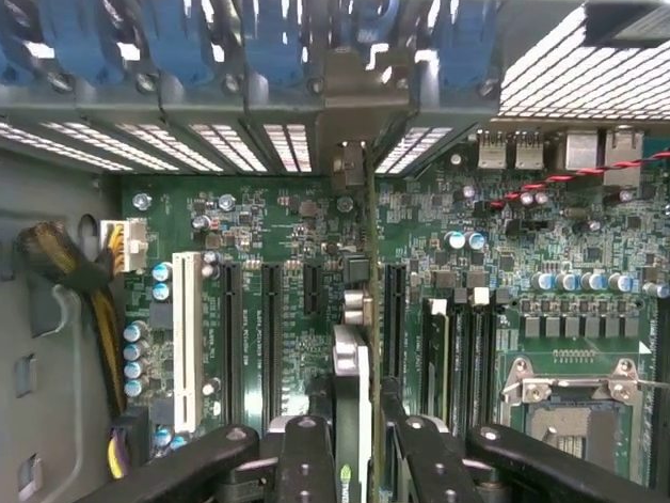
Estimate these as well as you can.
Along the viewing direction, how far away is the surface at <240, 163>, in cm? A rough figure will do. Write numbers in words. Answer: eighteen centimetres
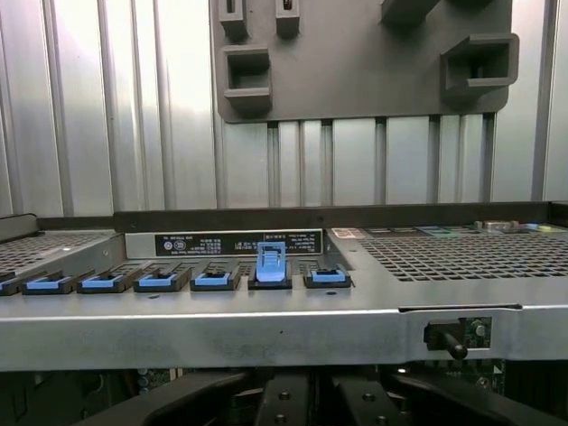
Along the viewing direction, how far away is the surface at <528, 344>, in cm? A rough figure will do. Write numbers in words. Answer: ten centimetres
